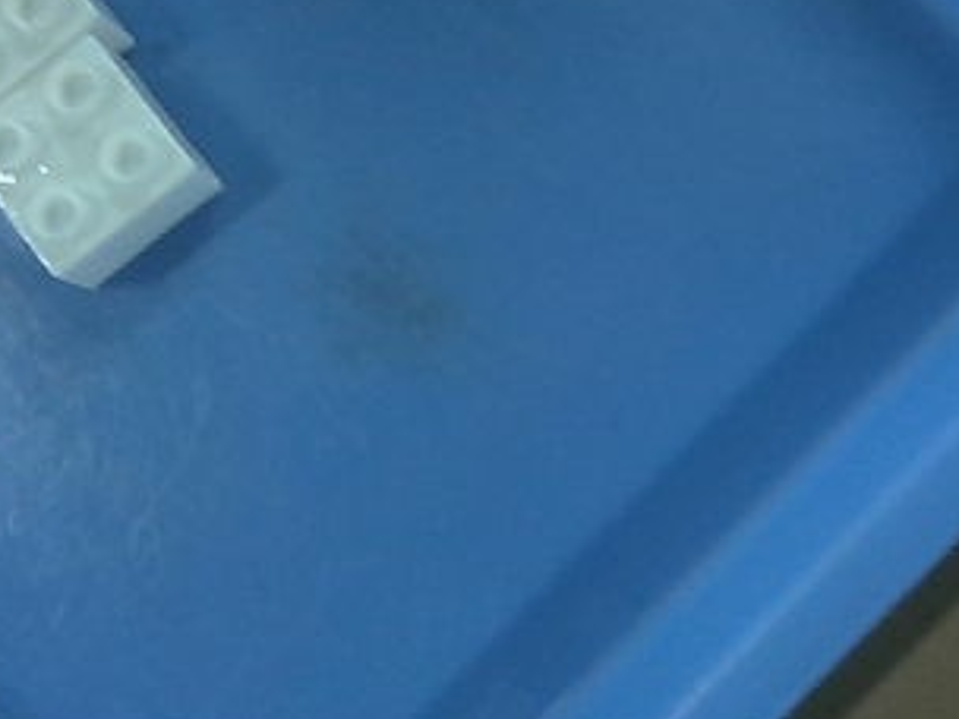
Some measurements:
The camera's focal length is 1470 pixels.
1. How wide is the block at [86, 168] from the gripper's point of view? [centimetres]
3.3 cm, roughly.
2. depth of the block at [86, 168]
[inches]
About 10.3 in from the camera.
